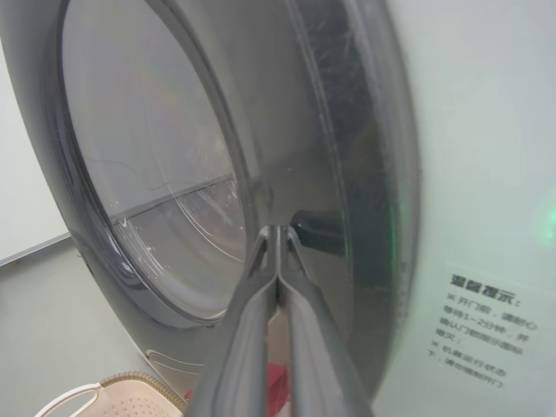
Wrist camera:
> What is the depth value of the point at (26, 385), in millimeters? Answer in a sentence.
The point at (26, 385) sits 473 mm from the camera.
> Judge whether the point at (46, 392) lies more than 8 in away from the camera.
yep
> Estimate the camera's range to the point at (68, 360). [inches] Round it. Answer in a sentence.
The camera is separated from the point at (68, 360) by 21 in.
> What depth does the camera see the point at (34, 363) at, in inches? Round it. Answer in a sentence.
The camera sees the point at (34, 363) at a depth of 20 in.
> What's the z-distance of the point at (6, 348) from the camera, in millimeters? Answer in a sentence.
In this image, the depth of the point at (6, 348) is roughly 554 mm.
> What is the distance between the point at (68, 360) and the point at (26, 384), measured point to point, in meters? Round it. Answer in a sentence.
A string stretched from the point at (68, 360) to the point at (26, 384) would measure 0.07 m.
